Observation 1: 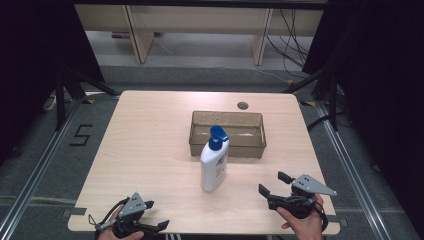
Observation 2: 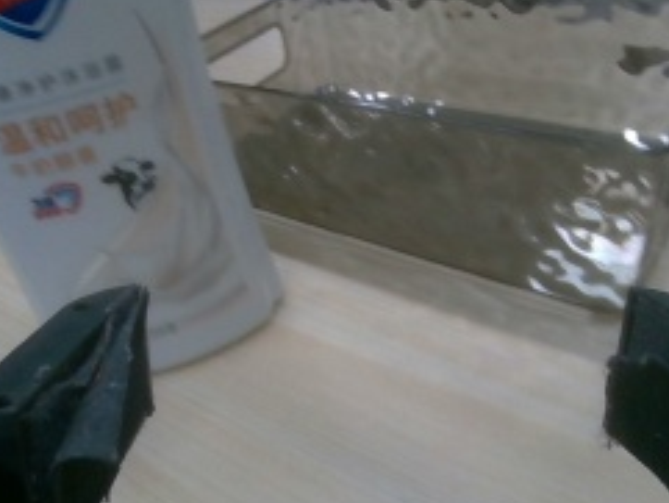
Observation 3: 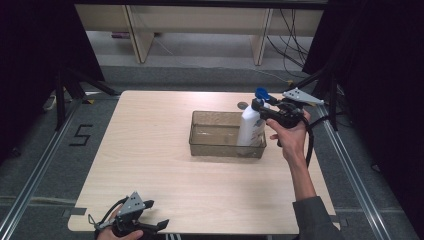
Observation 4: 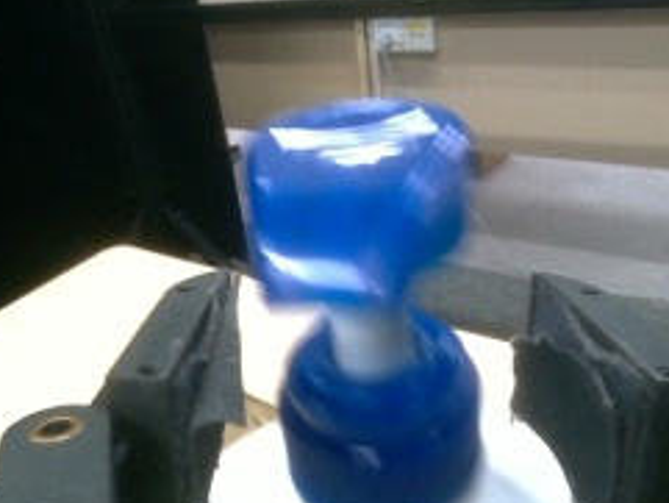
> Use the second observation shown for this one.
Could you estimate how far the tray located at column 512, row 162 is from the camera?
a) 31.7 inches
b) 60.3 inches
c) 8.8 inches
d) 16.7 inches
c
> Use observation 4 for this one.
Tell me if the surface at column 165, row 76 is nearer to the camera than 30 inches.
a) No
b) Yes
a
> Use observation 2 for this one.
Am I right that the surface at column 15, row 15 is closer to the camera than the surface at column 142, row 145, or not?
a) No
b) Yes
b
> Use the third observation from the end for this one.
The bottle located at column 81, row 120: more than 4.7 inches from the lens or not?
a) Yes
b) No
a
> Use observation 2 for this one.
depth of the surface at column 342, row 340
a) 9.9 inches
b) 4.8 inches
a
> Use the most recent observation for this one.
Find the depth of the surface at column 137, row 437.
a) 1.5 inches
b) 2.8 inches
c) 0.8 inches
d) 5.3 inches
b
